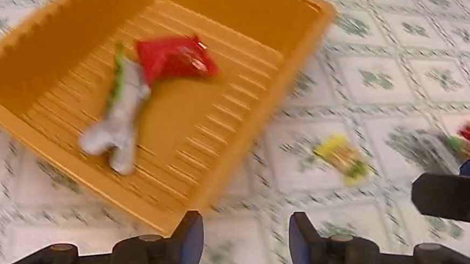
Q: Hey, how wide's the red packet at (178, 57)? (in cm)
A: ~3.5 cm
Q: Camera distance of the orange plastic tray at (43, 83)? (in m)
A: ~0.318 m
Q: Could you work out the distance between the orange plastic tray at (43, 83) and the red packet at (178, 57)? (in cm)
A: ~12.2 cm
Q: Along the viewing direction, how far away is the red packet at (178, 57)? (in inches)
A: ~13.4 in
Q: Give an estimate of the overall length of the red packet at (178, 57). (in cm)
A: ~6.2 cm
